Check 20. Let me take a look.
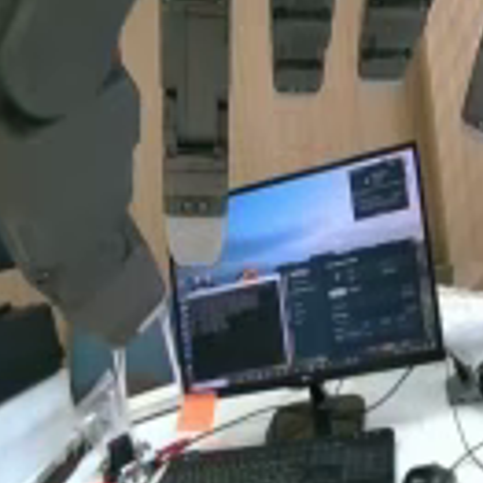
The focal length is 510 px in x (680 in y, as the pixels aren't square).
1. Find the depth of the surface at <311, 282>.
approximately 39.9 inches
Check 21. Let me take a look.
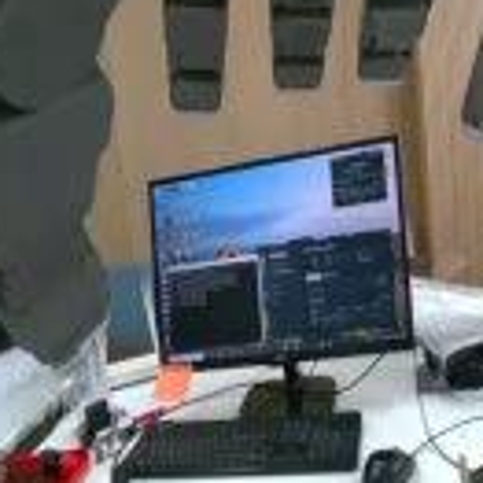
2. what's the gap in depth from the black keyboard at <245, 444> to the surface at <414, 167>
approximately 67.2 inches
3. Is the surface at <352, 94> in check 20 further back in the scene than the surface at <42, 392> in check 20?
yes
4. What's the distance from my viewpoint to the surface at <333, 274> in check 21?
approximately 40.0 inches
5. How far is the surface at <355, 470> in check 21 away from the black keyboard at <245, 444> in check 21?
approximately 8.4 inches
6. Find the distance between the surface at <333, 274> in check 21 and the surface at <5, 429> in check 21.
approximately 31.9 inches
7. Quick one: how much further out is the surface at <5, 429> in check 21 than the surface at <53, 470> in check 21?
approximately 10.1 inches
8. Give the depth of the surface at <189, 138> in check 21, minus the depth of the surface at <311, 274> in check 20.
70.9 inches
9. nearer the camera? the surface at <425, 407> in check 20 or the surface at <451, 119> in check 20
the surface at <425, 407> in check 20
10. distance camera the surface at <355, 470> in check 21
approximately 31.6 inches
